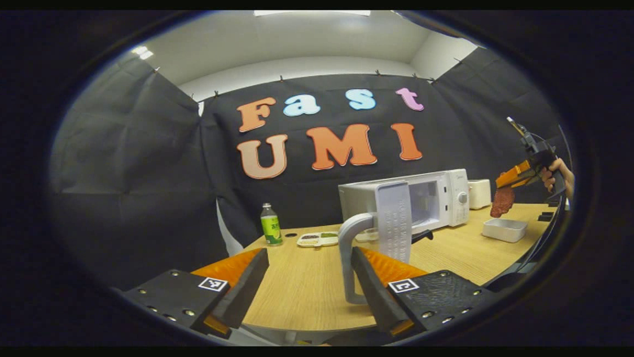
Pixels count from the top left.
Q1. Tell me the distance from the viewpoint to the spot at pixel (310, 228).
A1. 896 mm

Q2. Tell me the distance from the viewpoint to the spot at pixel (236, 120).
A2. 1064 mm

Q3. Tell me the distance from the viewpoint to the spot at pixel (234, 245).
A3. 966 mm

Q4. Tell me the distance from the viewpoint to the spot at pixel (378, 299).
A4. 71 mm

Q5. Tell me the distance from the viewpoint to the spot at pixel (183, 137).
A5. 837 mm

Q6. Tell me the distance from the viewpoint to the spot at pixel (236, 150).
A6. 1050 mm

